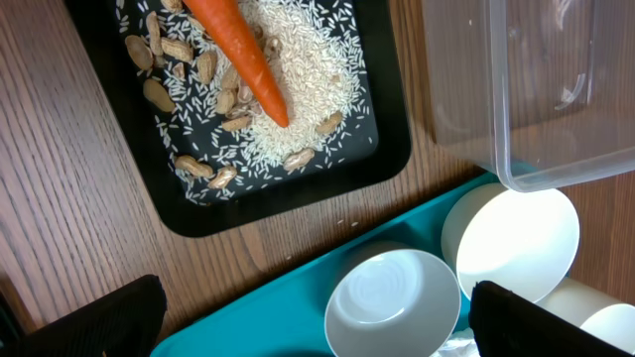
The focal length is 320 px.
fingertips to the black tray at pixel (x=194, y=221) under 10 inches? Answer yes or no. yes
How far should I advance the hand so its fingertips are level with the carrot in inches? 6.0 inches
Is the carrot on the gripper's line, within 2 inches? Answer yes or no. no
What move do the gripper fingers need, in their own frame, to reach the teal tray at pixel (x=268, y=325) in inches? 1.8 inches left, then 7.2 inches down, then 5.5 inches forward
